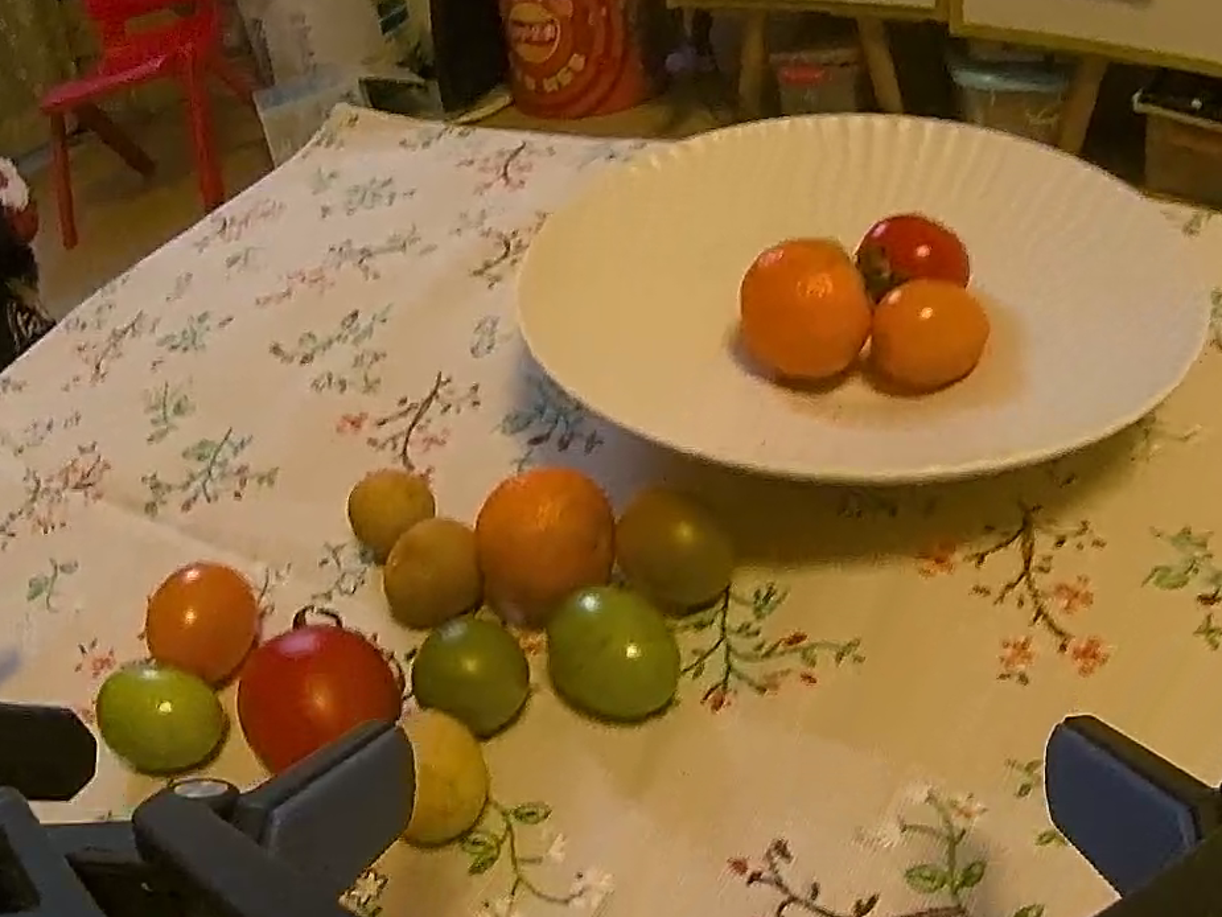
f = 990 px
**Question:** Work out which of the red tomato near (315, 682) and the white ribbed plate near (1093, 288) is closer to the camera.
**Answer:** That would be the red tomato.

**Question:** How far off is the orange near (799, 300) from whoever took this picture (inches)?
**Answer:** Depth: 10.7 in.

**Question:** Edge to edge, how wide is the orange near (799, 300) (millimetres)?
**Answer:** Somewhere near 38 mm.

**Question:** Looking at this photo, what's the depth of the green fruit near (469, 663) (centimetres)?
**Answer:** The depth is 21.0 cm.

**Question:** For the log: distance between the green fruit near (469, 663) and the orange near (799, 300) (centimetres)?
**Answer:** 13.6 cm

